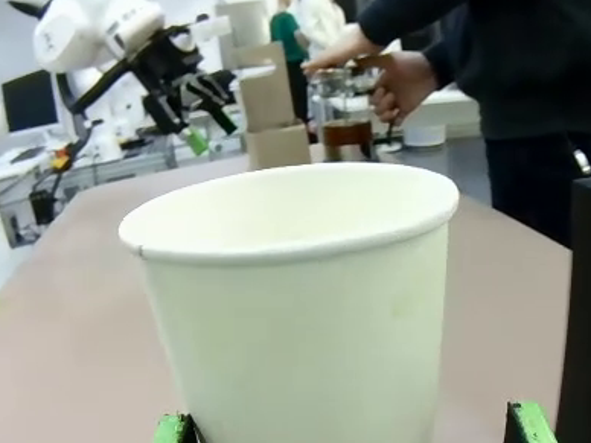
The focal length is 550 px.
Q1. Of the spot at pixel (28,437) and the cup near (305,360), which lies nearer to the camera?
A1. The cup near (305,360)

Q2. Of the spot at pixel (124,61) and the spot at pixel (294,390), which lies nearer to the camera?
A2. The spot at pixel (294,390)

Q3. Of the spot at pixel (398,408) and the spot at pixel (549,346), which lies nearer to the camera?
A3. The spot at pixel (398,408)

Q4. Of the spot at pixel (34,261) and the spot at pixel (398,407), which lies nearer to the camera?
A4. The spot at pixel (398,407)

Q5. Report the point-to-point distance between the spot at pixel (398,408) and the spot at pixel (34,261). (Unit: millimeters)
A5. 701 mm

